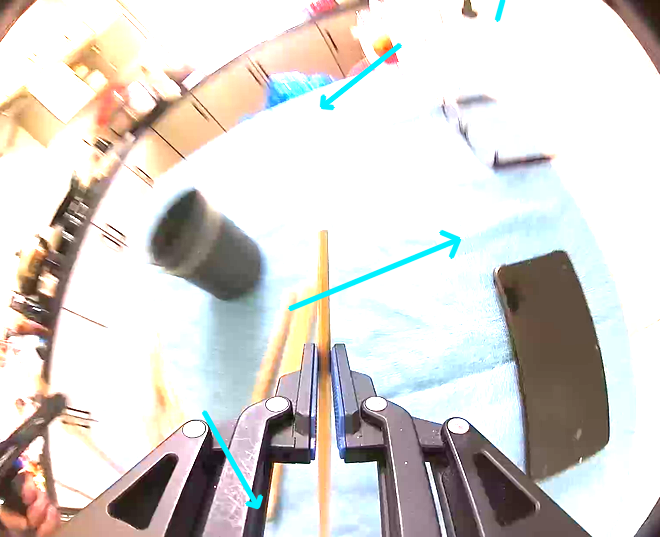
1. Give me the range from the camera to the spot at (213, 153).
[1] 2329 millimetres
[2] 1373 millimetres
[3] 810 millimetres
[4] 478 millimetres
[4]
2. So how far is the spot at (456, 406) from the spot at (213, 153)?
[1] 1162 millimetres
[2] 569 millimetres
[2]
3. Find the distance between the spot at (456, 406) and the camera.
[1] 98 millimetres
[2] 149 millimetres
[2]
